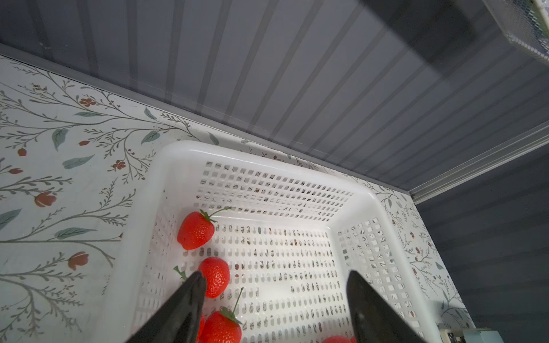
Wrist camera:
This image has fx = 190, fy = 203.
<question>Fingertips to the strawberry @ [197, 229]: how far?</question>
<answer>The strawberry @ [197, 229] sits 16.8 cm from the gripper's fingertips.</answer>
<question>Fingertips to the white basket @ [306, 226]: how far?</question>
<answer>The white basket @ [306, 226] sits 27.3 cm from the gripper's fingertips.</answer>
